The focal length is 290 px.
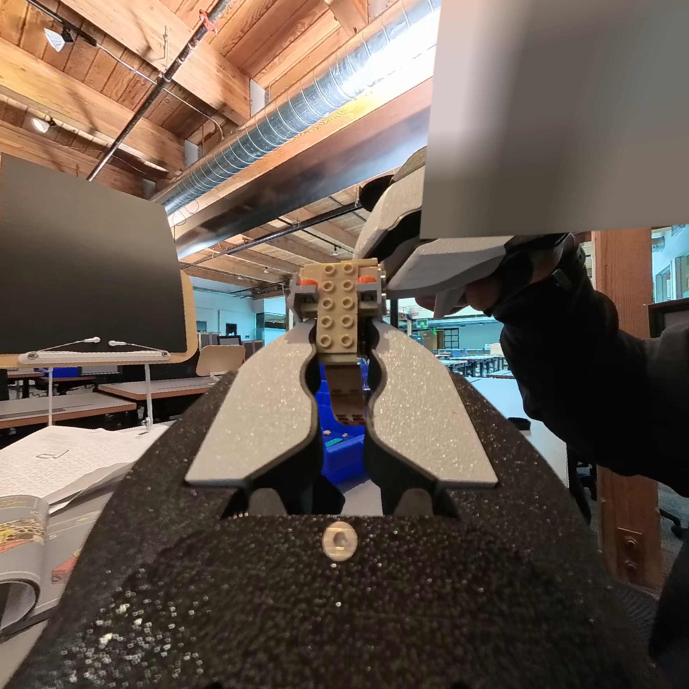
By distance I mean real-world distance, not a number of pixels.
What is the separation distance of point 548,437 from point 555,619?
644 millimetres

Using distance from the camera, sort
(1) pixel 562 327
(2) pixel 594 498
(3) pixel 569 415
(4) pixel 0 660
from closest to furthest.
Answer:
(4) pixel 0 660 → (1) pixel 562 327 → (3) pixel 569 415 → (2) pixel 594 498

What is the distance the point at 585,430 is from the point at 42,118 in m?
5.009

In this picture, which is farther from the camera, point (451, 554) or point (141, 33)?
point (141, 33)

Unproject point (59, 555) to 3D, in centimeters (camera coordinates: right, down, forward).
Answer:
(-22.5, 16.7, 22.8)

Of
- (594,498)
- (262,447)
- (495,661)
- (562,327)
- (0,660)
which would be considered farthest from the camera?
(594,498)

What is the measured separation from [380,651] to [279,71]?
3.581 metres

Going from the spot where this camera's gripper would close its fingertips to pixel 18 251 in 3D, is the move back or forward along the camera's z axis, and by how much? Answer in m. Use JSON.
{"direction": "forward", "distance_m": 0.366}

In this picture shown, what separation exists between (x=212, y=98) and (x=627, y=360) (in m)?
3.279

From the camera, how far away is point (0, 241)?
0.496 metres

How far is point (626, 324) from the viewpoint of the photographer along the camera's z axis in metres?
1.255

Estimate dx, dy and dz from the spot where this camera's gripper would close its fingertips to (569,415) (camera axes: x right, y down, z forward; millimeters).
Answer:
(219, 80, 138)

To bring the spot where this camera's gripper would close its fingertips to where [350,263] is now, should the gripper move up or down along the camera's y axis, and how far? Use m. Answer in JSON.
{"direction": "up", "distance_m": 0.024}

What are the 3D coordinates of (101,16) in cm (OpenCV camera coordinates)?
(-152.2, -205.7, 181.2)

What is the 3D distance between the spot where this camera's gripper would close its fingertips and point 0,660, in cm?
26.0

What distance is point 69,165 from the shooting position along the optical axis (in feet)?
11.565

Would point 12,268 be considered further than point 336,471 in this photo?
Yes

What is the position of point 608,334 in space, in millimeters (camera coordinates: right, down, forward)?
(229, -9, 251)

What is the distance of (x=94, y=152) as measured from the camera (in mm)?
3597

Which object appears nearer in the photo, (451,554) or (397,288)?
(451,554)

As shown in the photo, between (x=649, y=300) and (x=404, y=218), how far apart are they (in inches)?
65.79

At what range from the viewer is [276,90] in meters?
2.697

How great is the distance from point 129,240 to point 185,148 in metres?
3.723

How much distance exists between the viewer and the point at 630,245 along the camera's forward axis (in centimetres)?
125.4

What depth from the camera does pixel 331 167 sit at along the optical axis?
2.582 meters

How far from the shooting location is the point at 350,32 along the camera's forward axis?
1.907 meters

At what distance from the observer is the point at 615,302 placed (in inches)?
50.17
